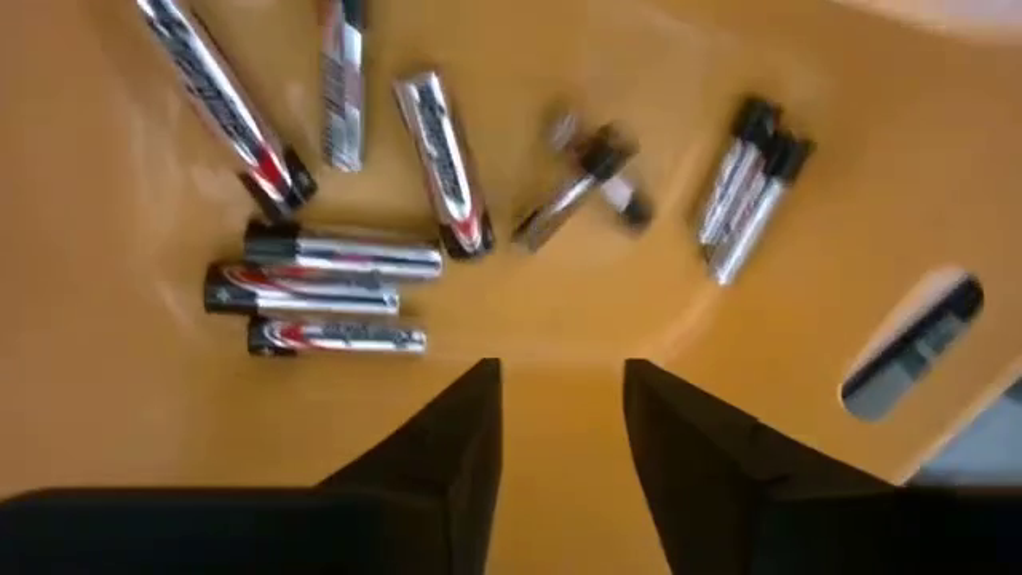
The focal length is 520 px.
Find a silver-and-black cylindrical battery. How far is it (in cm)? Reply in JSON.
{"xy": [246, 289], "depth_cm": 12.9}
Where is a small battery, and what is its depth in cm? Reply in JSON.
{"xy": [281, 337], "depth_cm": 13.9}
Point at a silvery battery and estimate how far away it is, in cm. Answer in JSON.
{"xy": [345, 118], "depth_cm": 12.1}
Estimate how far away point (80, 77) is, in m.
0.107
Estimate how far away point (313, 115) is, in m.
0.123
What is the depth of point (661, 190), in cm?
15.2
